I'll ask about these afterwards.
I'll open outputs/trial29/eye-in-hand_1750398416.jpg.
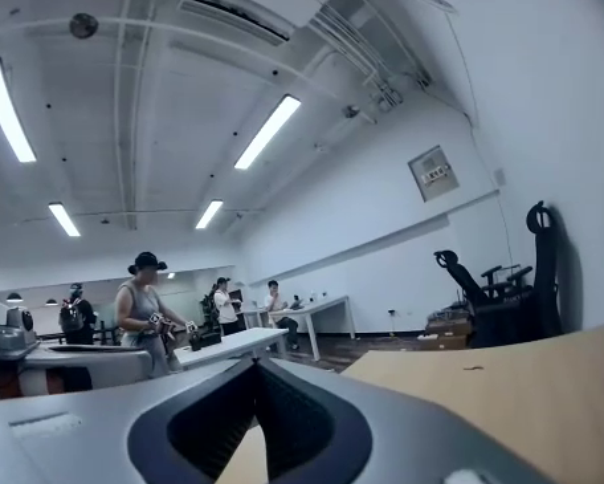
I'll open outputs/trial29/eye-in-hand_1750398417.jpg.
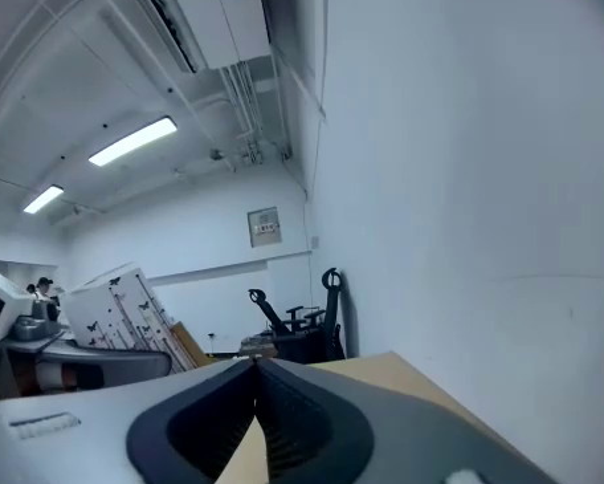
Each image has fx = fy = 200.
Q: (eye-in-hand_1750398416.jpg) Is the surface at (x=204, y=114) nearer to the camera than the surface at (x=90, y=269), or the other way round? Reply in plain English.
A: Measured from the camera, the closer of the surface at (x=90, y=269) and the surface at (x=204, y=114) is the surface at (x=204, y=114).
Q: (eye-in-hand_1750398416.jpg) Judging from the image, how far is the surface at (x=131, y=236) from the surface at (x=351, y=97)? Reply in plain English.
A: Straight-line distance, the surface at (x=131, y=236) to the surface at (x=351, y=97): 5.21 meters.
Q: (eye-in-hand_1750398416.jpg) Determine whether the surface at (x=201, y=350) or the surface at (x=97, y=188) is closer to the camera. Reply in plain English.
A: Out of the surface at (x=201, y=350) and the surface at (x=97, y=188), closest to the camera is the surface at (x=201, y=350).
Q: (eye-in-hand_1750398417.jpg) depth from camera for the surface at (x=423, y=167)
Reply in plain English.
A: As far as I can tell, the surface at (x=423, y=167) is 0.49 meters from the camera.
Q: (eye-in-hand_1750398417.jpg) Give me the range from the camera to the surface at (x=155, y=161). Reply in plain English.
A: The z-distance from the camera to the surface at (x=155, y=161) is 2.48 meters.
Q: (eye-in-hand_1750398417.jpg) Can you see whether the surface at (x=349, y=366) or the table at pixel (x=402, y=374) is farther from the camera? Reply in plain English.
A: In terms of distance to the camera, between the surface at (x=349, y=366) and the table at pixel (x=402, y=374) the larger belongs to the surface at (x=349, y=366).
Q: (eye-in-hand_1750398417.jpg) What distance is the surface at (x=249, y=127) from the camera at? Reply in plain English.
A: Along the camera's viewing axis, the surface at (x=249, y=127) is 2.30 meters out.
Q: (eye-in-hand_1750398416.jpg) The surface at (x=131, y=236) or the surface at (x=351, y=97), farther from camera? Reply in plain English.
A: Checking the surface at (x=131, y=236) against the surface at (x=351, y=97), the farther from the camera turns out to be the surface at (x=131, y=236).
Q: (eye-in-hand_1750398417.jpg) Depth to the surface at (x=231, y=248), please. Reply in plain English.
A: In camera coordinates, the surface at (x=231, y=248) has a depth of 2.81 meters.
